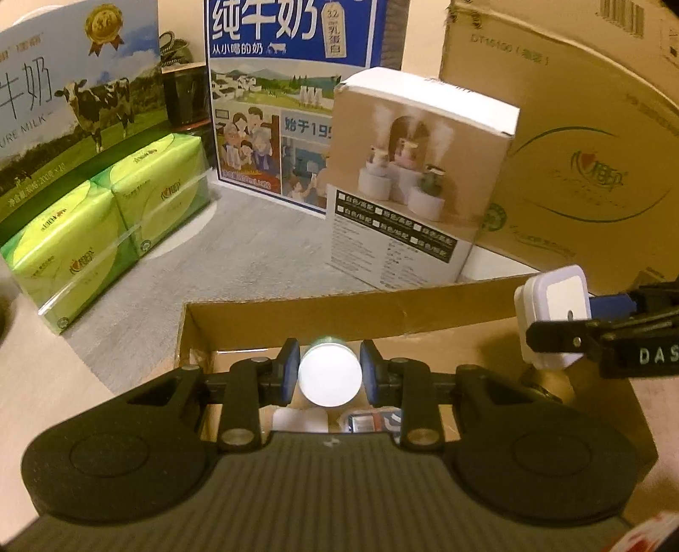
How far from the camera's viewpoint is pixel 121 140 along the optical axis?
0.28m

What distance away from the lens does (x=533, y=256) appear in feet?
1.11

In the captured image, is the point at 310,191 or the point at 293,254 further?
the point at 310,191

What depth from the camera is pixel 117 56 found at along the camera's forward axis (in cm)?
21.9

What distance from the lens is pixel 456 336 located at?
0.874ft

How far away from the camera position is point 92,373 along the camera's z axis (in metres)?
0.21

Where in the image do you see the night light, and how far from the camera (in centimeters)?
[552, 314], 16.0 centimeters

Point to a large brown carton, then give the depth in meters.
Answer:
(586, 140), 0.223 meters

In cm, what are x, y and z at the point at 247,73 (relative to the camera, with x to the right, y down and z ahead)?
(-9.6, -22.4, 30.3)

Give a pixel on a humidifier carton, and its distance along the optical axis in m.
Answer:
(416, 178), 0.216 m

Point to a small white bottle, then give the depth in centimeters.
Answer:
(330, 376), 13.4 centimeters

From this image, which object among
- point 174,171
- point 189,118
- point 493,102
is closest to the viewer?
point 493,102

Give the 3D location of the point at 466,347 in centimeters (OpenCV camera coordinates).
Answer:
(12.1, 7.0, 26.0)

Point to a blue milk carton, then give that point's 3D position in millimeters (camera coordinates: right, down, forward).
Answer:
[289, 85], at (-45, -195, 294)

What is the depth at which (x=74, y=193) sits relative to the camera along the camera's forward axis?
0.24 m

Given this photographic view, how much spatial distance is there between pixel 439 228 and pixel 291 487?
215 mm

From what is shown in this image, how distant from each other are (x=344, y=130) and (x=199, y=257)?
0.20 meters

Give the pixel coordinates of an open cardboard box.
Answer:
(340,310)

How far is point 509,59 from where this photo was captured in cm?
21.9

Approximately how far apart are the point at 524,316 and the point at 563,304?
1.19 inches

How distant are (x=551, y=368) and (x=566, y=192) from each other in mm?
222

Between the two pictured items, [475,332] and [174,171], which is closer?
[475,332]

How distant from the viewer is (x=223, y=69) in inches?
12.22
